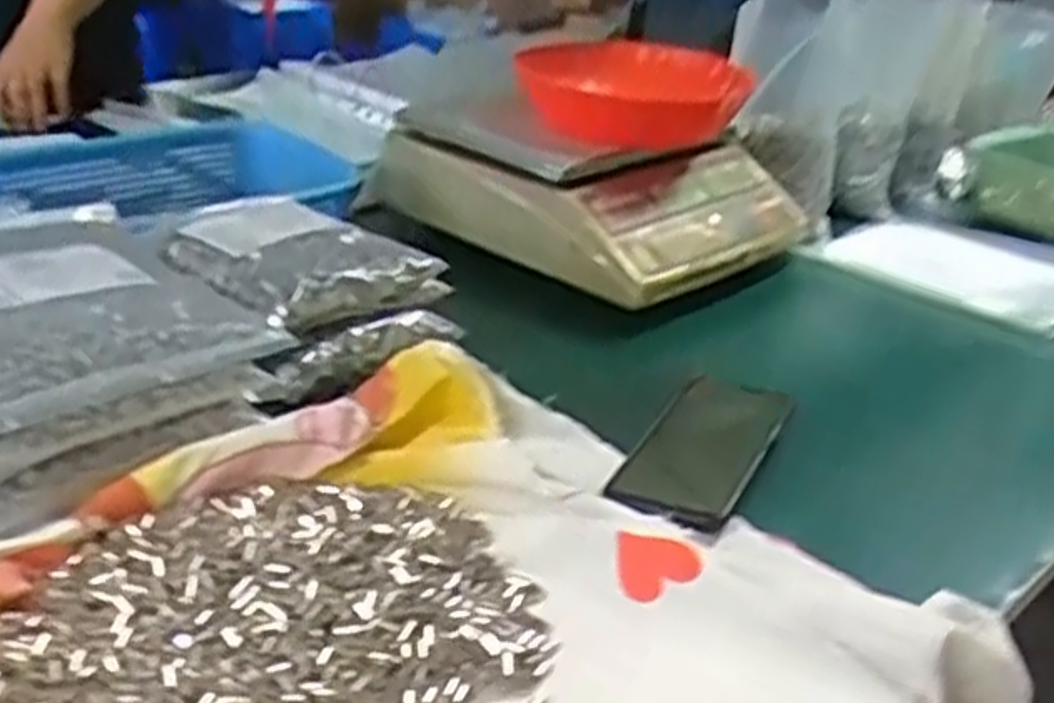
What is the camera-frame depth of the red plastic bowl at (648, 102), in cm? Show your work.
Opposite edges: (513, 63), (754, 87)
Real span parallel to the image plane ≈ 21.2 cm
Apparent span = √((754 − 513)² + (87 − 63)²) = 242 px
Focal length ≈ 1070 px
Depth = focal length × real span / apparent span = 1070 × 21.2 / 242 = 93.7 cm
